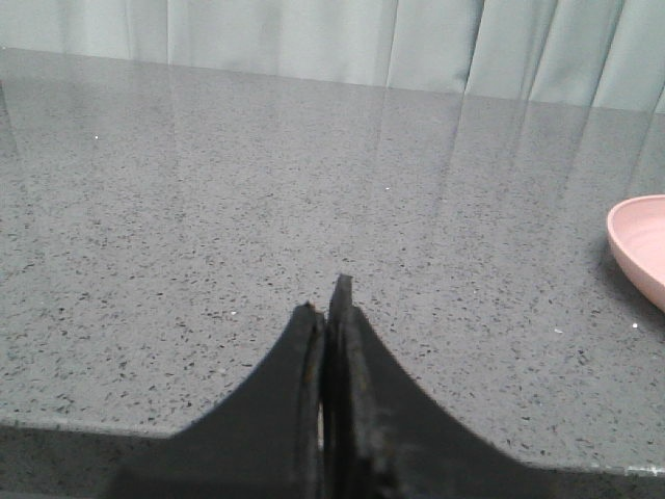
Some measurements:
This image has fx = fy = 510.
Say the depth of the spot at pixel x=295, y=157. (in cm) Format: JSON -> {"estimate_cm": 44.1}
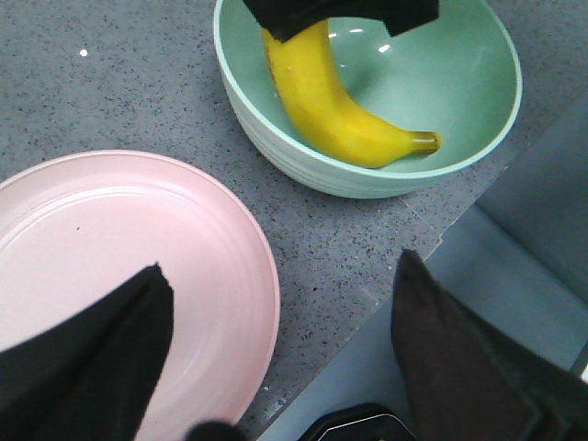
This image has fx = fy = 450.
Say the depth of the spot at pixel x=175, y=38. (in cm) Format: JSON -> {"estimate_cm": 37.7}
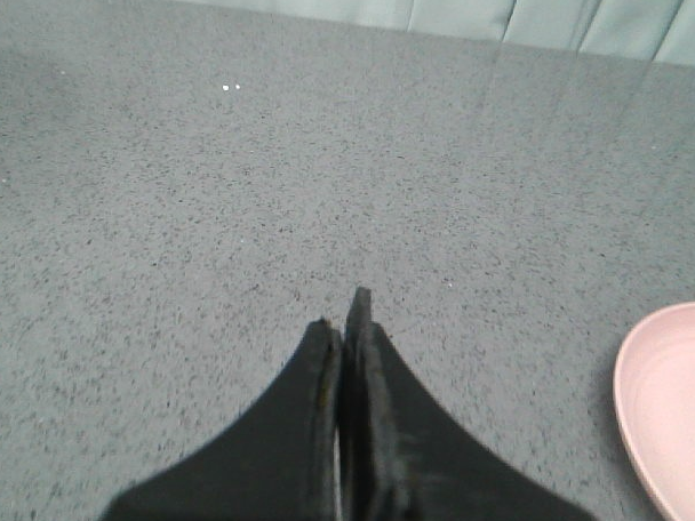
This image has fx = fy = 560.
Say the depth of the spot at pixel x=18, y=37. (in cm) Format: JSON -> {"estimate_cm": 55.7}
